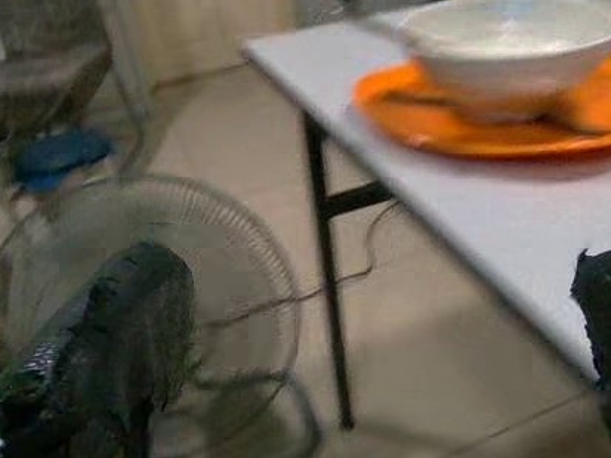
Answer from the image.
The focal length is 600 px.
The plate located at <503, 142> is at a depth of 39.3 centimetres.
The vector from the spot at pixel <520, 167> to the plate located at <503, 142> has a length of 3.0 centimetres.
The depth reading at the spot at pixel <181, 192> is 87.3 centimetres.
